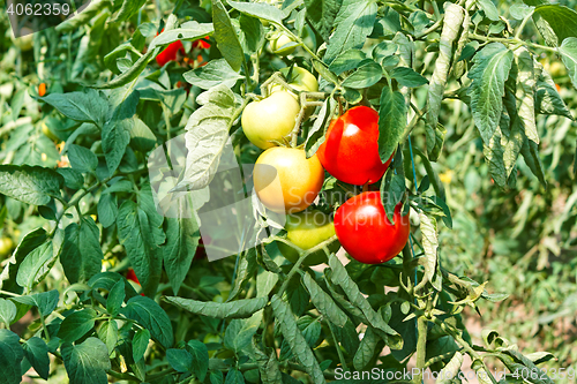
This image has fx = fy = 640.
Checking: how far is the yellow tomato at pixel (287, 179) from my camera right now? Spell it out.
Twenty-two inches
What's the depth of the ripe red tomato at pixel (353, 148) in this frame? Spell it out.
Twenty-one inches
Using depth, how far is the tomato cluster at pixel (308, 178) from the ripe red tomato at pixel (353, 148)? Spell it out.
Two inches
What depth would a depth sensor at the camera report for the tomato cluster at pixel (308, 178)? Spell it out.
Twenty-two inches
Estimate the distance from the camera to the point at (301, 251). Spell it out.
Twenty-four inches
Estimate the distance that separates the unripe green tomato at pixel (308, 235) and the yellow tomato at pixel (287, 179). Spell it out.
Three inches
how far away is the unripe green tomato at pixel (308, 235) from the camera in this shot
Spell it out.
Twenty-four inches
